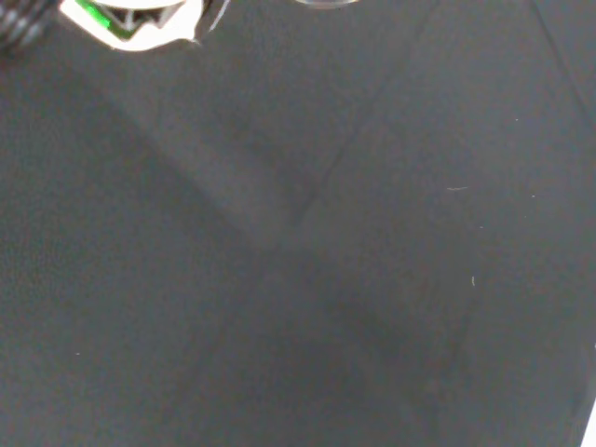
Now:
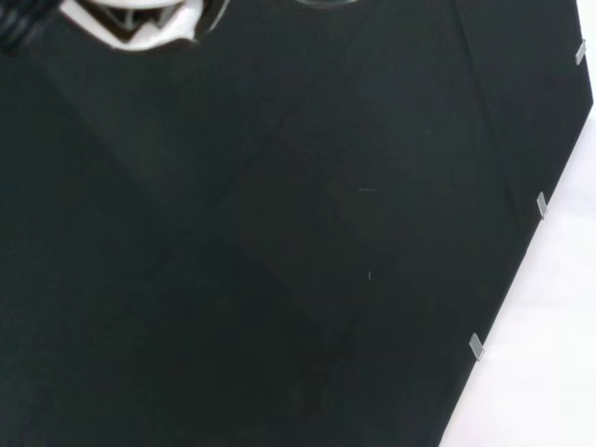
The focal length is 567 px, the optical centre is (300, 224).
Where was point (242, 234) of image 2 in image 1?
[331, 248]
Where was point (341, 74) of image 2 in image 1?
[412, 72]
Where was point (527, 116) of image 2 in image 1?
out of view
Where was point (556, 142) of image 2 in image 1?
out of view
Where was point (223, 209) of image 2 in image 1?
[308, 224]
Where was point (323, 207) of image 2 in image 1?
[412, 212]
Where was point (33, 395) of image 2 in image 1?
[141, 431]
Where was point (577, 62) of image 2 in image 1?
out of view
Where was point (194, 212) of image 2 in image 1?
[279, 230]
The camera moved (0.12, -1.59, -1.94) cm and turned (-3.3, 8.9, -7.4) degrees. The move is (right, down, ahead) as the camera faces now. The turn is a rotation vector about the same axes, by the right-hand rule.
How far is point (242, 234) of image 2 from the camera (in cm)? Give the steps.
In image 1: (331, 248)
Lens distortion: small
With the camera's turn undone = (331, 248) rotated by (3.3, -8.9, 7.4) degrees = (242, 213)
Shift in y = 213 - 234 = -21 px
Pixels from centre = 213 - 224 = -11 px
Depth = (focal length * move down - pixels from centre * move ahead) / shift = (567 * (-1.59) - (-11) * (-1.94)) / (-21) = (-901.53 - 21.34) / (-21) = -922.87 / (-21) = 43.9 cm
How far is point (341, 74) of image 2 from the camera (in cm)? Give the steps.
In image 1: (412, 72)
Lens distortion: small
With the camera's turn undone = (412, 72) rotated by (3.3, -8.9, 7.4) degrees = (344, 50)
Shift in y = 50 - 74 = -24 px
Pixels from centre = 50 - 224 = -174 px
Depth = (focal length * move down - pixels from centre * move ahead) / shift = (567 * (-1.59) - (-174) * (-1.94)) / (-24) = (-901.53 - 337.56) / (-24) = -1239.09 / (-24) = 51.6 cm
